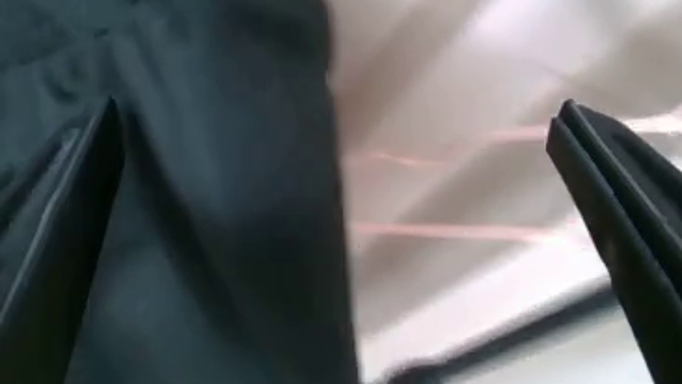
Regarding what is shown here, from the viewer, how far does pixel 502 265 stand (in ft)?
2.31

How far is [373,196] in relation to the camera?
0.77m

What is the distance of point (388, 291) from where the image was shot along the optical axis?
814 millimetres

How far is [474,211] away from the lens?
696 millimetres

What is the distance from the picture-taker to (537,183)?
638 mm

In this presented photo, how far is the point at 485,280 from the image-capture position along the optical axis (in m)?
0.72

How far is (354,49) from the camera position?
0.69 meters
